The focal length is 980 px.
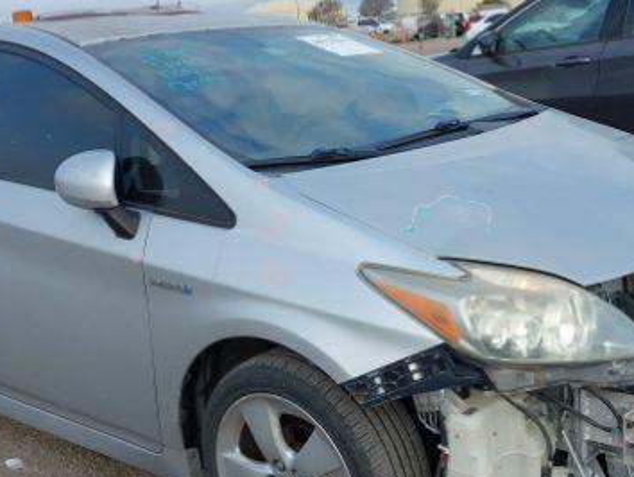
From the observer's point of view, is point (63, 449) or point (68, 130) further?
point (63, 449)

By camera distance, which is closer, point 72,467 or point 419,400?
point 419,400

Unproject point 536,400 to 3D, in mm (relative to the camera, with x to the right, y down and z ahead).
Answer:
(563, 416, 2503)

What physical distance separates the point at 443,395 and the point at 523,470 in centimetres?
29

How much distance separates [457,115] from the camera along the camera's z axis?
3595 millimetres

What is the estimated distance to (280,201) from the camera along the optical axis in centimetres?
272

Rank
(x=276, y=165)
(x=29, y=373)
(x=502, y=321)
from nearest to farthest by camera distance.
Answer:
1. (x=502, y=321)
2. (x=276, y=165)
3. (x=29, y=373)

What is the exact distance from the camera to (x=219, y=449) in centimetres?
294

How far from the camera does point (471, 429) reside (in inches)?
97.2

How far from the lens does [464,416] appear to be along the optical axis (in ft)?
8.12

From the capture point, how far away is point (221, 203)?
283 centimetres

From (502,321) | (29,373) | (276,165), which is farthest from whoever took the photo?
(29,373)

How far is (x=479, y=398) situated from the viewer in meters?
2.51

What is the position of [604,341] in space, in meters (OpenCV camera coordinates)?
(0.71, 0.25, 2.41)

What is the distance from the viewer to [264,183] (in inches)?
110

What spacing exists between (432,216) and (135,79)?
114 centimetres

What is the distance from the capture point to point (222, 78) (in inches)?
133

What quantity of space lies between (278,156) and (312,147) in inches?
5.9

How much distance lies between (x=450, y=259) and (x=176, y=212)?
88cm

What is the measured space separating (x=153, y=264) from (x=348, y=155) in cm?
68

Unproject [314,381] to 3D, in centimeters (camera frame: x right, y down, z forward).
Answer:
(-1, 38, 262)

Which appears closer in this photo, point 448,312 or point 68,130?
point 448,312

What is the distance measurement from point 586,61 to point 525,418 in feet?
16.8
